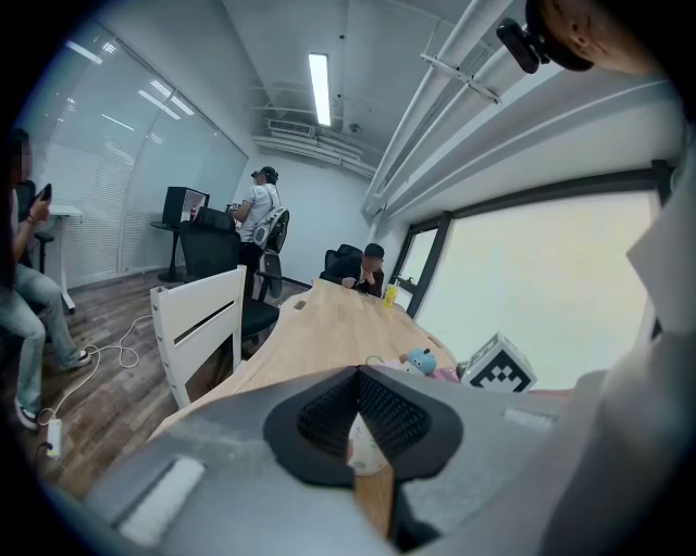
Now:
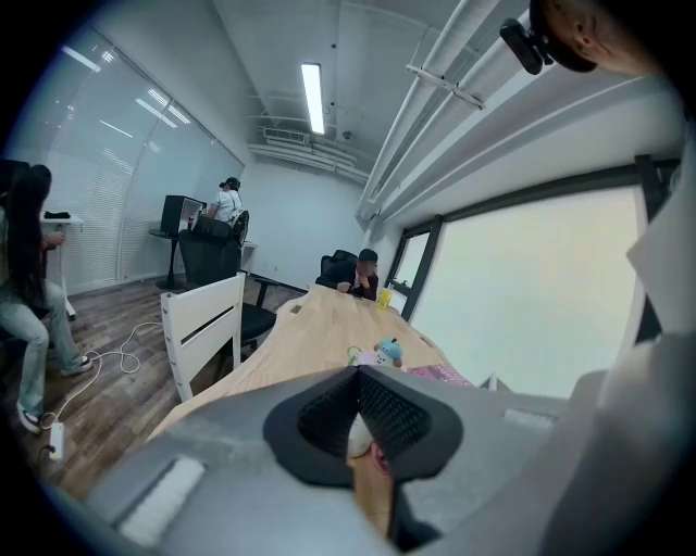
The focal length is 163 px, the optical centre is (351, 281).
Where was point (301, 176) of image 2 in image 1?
[306, 169]
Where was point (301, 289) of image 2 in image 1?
[305, 283]
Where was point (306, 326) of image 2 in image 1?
[310, 323]
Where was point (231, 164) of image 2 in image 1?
[234, 156]
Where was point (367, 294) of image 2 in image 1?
[372, 291]
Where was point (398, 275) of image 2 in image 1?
[403, 271]
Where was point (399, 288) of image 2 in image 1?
[404, 285]
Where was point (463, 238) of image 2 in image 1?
[472, 235]
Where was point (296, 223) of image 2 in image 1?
[300, 216]
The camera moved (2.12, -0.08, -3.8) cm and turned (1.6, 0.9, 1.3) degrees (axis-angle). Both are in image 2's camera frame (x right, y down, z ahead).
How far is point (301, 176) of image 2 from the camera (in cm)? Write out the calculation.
Match in image 1: (306, 169)
Lens distortion: too large to triangulate
Depth by eye ≈ 323.6 cm
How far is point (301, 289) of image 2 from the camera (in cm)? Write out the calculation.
Match in image 1: (305, 283)
Lens distortion: small
Corrected for the turn = (305, 283) rotated by (-1.6, -0.9, -1.3) degrees = (302, 289)
Parallax in x = 302 − 301 = 1 px, too small to triangulate
Depth by eye ≈ 356.0 cm
